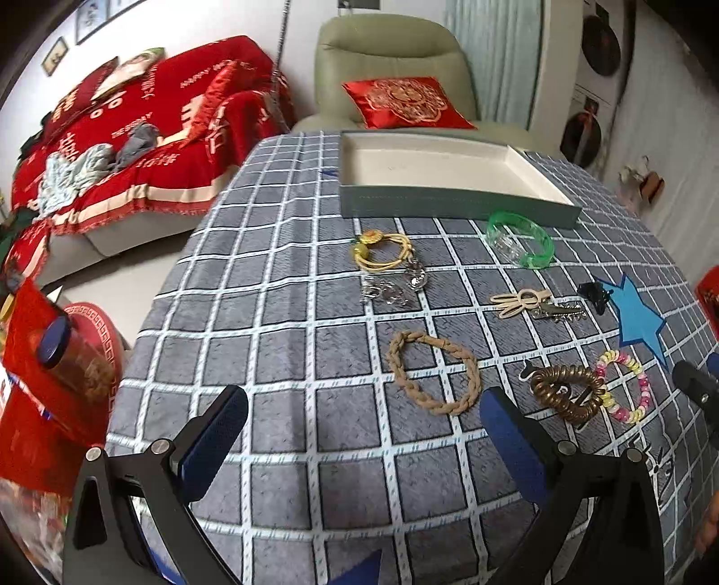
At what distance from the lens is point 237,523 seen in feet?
0.33

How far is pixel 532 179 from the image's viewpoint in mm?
333

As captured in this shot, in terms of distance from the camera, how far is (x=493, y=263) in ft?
0.72

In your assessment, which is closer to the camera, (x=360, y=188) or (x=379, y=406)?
(x=379, y=406)

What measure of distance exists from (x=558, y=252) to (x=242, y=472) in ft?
1.08

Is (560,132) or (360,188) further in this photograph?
(560,132)

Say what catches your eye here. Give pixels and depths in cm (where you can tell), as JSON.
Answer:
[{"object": "braided tan bracelet", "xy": [432, 372]}, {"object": "green bangle", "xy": [521, 241]}, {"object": "coiled bronze hair tie", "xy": [566, 392]}, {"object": "metal clips", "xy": [391, 288], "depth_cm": 20.1}, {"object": "shallow tray", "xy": [454, 212], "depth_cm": 25.6}, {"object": "yellow cord bracelet", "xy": [382, 252]}]

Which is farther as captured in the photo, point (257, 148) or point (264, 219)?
point (257, 148)

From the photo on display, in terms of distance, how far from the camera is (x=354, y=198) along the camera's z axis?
24.1cm

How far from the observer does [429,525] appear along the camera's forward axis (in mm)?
103

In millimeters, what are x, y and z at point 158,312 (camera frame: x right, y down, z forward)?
(-166, 4, 181)

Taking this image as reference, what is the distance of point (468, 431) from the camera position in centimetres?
13.4

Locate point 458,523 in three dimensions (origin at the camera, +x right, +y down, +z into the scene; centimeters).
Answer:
(4.8, 10.8, 10.2)

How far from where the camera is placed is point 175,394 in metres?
0.14

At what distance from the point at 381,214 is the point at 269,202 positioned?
131 millimetres

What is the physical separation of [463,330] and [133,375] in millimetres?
237

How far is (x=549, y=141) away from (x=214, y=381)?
1647mm

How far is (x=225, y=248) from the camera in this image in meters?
0.24
